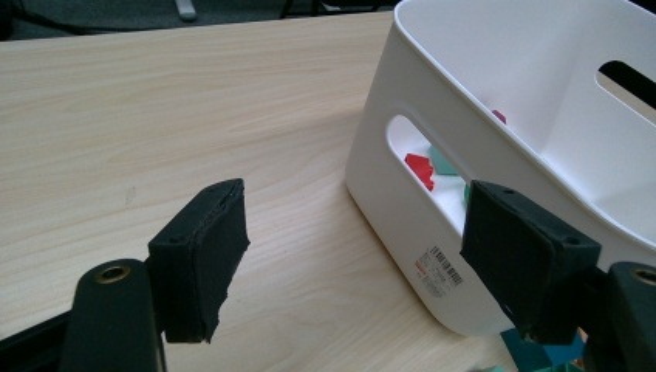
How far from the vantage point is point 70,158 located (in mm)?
257

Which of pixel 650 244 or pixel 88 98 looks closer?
pixel 650 244

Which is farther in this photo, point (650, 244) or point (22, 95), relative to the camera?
point (22, 95)

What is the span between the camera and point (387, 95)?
0.195 meters

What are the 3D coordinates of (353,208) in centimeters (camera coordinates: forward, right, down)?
(28.1, 2.3, 2.0)

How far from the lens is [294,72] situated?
0.378 metres

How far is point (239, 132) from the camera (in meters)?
0.307

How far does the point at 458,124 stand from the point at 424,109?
0.074ft

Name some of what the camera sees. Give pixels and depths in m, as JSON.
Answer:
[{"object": "bin", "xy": [542, 117], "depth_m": 0.351}]

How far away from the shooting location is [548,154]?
1.175 ft

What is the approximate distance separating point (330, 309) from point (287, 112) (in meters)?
0.195

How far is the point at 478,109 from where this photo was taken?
14.2 centimetres

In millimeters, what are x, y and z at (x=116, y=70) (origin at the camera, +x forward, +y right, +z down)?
(325, -205, -112)

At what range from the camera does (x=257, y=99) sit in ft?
1.107

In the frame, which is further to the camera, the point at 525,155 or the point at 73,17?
the point at 73,17

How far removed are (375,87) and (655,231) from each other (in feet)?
0.928

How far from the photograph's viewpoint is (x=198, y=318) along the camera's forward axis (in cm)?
6.8

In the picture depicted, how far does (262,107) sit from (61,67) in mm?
191
